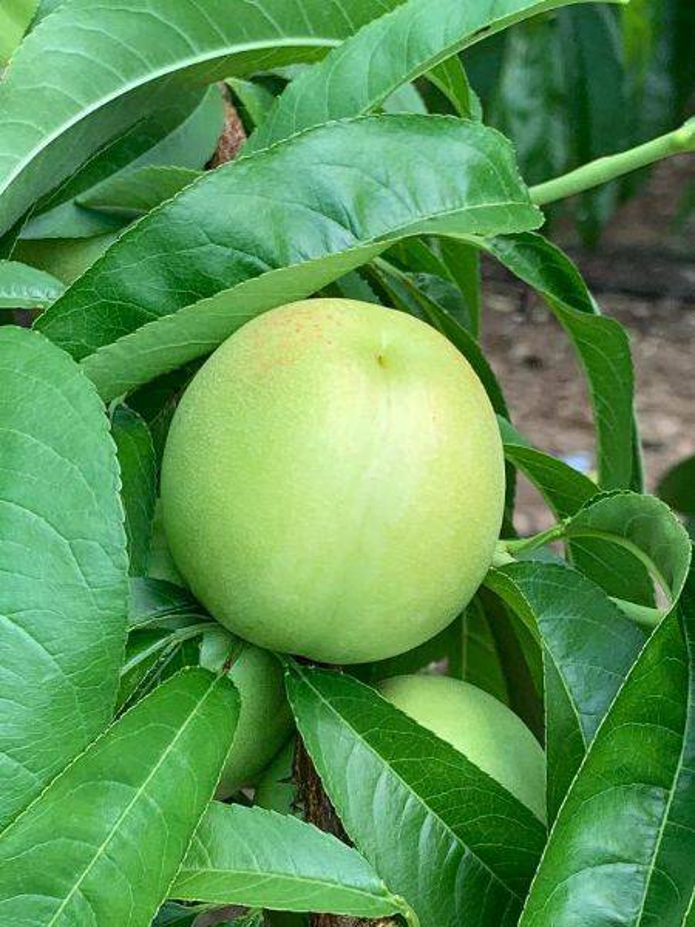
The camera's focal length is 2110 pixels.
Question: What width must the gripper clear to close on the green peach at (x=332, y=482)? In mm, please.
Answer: It measures about 62 mm.

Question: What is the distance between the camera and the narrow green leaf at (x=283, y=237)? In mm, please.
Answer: Roughly 372 mm.

